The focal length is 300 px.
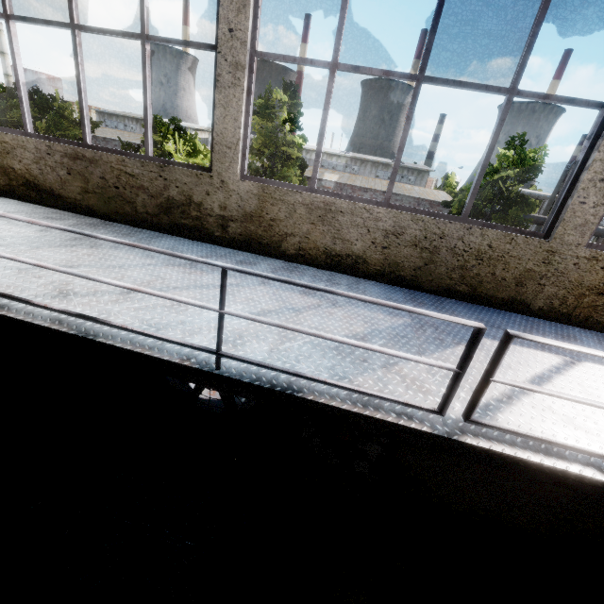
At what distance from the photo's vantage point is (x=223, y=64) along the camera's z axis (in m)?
3.38

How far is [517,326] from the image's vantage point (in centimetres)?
339

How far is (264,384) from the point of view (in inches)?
70.6

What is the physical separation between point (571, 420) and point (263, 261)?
325 cm

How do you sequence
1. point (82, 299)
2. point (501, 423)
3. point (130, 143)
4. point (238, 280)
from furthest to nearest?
point (130, 143)
point (238, 280)
point (82, 299)
point (501, 423)

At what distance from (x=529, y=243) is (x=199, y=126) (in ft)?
179

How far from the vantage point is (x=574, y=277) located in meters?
3.50

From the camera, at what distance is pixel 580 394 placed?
2.31 metres

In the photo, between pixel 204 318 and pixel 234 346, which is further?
pixel 204 318

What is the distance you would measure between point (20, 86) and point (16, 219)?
3907 millimetres

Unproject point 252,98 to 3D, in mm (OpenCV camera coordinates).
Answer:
(-582, -2389, 3547)

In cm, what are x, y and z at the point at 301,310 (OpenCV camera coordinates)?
(0, 7, 281)

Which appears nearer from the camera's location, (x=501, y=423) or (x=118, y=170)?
(x=501, y=423)

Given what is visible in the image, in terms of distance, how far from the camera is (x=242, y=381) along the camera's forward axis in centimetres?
180

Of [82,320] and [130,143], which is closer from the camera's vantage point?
[82,320]

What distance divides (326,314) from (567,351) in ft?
8.00

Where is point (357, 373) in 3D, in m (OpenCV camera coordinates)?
(0.38, 0.49, 2.06)

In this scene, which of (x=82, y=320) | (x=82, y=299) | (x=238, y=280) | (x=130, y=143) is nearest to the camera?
(x=82, y=320)

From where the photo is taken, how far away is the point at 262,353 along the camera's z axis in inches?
81.7

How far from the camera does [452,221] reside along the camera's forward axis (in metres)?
3.57

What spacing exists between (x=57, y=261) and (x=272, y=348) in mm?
2323

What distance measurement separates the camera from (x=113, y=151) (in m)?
4.07

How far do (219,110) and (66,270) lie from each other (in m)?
2.75
